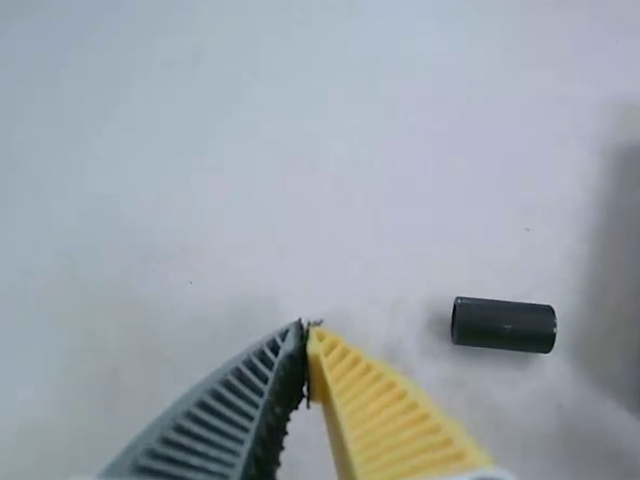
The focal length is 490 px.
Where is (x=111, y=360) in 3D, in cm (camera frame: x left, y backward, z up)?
(7.9, -18.8, -4.6)

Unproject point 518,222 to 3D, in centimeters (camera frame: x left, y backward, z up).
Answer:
(-8.2, -20.0, 0.7)

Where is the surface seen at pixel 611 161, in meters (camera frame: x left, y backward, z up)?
(-0.126, -0.211, 0.034)

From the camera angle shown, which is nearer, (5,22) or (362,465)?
(362,465)

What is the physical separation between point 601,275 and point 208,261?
15.6 cm

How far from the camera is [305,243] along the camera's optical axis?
0.207 meters

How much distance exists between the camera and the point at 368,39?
27.8cm

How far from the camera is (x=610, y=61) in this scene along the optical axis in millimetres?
244

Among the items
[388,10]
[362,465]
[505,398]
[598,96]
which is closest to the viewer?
[362,465]

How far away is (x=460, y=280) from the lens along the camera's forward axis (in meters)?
0.189

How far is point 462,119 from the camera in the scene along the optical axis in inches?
9.25

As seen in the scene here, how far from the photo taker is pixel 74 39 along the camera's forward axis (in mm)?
313

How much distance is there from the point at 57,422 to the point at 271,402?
115 mm

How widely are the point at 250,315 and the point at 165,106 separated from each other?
0.137 m

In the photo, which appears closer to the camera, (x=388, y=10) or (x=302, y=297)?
(x=302, y=297)

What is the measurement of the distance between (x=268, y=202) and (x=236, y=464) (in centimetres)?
14.7

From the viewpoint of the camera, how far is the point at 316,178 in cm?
22.5

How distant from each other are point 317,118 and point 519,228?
4.39 inches

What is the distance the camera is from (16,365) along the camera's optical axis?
0.192m

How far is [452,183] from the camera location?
0.705 feet

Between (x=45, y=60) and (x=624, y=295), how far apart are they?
1.091 ft

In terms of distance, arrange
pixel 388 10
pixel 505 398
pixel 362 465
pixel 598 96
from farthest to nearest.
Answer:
1. pixel 388 10
2. pixel 598 96
3. pixel 505 398
4. pixel 362 465

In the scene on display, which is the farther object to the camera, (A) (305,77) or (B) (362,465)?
(A) (305,77)
